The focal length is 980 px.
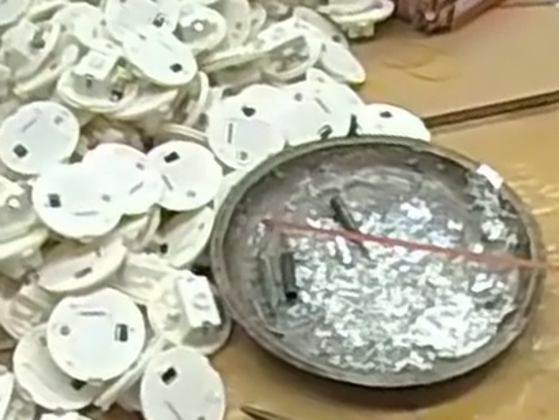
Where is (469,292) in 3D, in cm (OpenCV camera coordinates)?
(8.5, 3.6, 44.0)

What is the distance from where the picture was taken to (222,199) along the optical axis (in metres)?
0.462

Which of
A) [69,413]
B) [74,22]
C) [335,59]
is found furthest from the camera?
[335,59]

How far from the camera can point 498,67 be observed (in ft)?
1.849

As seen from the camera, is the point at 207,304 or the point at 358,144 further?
the point at 358,144

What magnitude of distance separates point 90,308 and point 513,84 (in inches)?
11.02

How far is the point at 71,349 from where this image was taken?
395 mm

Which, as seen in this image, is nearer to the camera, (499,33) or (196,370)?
(196,370)

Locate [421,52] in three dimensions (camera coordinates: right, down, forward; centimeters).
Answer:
(8.4, -9.4, 58.0)

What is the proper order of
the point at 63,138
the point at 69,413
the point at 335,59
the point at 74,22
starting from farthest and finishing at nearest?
the point at 335,59
the point at 74,22
the point at 63,138
the point at 69,413

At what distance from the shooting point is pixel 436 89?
547mm

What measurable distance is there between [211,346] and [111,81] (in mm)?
136

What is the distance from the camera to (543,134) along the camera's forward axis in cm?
52.3

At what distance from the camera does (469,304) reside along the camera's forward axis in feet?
1.431

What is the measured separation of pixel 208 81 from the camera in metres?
0.504

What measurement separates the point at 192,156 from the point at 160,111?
28 mm

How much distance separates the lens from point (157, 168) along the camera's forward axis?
465mm

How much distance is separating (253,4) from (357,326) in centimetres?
22.6

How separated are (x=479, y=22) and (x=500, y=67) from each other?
46 mm

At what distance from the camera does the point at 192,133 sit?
0.477 m

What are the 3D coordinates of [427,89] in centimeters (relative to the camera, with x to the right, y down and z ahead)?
(8.3, -6.8, 54.9)

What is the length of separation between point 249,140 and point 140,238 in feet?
0.252

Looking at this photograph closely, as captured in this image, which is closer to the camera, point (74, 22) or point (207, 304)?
point (207, 304)
